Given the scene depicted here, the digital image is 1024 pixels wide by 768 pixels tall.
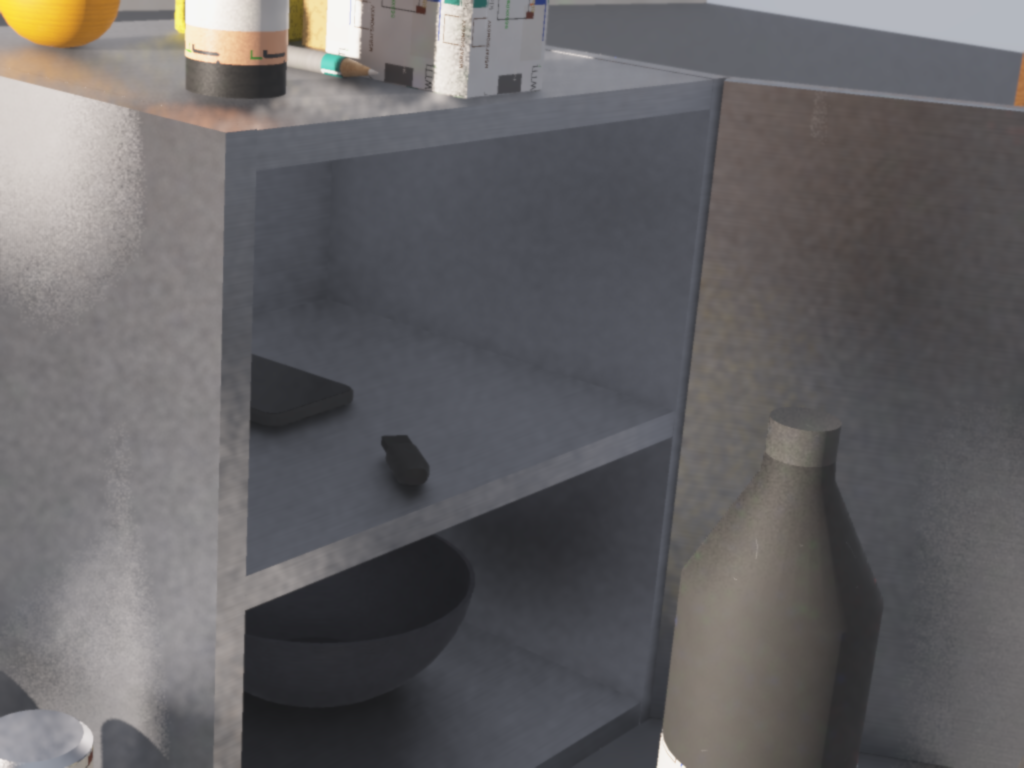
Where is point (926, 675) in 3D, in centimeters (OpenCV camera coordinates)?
(25.7, 18.0, 99.4)

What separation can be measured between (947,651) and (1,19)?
3708 mm

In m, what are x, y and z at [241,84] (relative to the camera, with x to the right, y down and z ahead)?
(-0.120, -0.133, 0.715)

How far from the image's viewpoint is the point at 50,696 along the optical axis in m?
0.80

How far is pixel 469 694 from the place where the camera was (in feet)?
3.35

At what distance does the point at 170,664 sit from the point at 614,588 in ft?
1.21

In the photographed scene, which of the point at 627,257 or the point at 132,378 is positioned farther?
the point at 627,257

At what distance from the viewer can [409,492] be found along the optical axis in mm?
816

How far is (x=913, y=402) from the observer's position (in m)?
0.94

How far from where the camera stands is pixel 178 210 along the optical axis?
2.173 ft

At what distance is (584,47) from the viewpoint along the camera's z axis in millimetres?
4546

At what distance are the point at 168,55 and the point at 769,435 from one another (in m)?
0.38

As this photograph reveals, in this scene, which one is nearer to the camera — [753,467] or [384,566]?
[753,467]

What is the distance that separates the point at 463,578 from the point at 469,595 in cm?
4.3

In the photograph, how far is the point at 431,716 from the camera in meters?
0.99

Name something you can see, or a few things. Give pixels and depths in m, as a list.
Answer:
- bottle (776, 619): 0.661 m
- pen (326, 63): 0.799 m

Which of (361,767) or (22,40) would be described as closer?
(22,40)

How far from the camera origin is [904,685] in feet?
3.28
